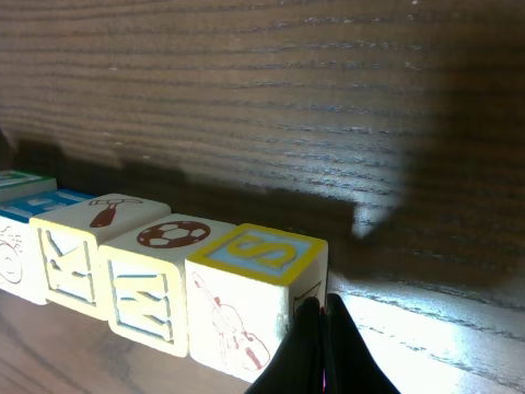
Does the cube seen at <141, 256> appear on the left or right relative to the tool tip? left
